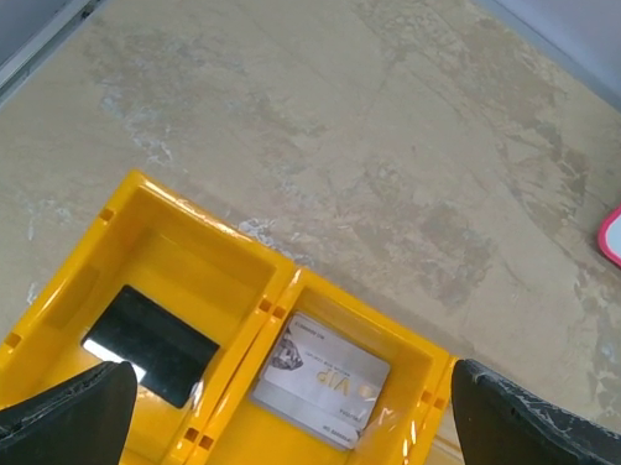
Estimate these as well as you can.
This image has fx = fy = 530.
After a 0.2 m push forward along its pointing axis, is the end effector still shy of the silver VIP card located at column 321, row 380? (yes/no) no
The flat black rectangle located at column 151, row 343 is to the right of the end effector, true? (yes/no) no
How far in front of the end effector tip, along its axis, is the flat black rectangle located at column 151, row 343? 14.5 cm
